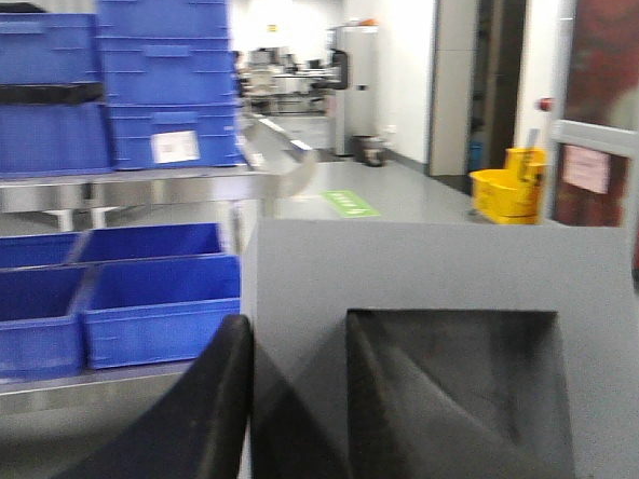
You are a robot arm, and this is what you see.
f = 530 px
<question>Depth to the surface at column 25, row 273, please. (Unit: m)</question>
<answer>1.5 meters</answer>
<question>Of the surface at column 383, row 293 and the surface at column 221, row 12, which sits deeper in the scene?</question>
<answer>The surface at column 221, row 12</answer>
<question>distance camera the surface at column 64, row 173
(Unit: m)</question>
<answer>1.2 meters</answer>
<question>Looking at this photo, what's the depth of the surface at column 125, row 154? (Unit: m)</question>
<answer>1.3 meters</answer>
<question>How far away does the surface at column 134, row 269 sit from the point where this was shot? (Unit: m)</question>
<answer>1.6 meters</answer>
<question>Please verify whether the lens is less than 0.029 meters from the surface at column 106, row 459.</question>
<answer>No</answer>
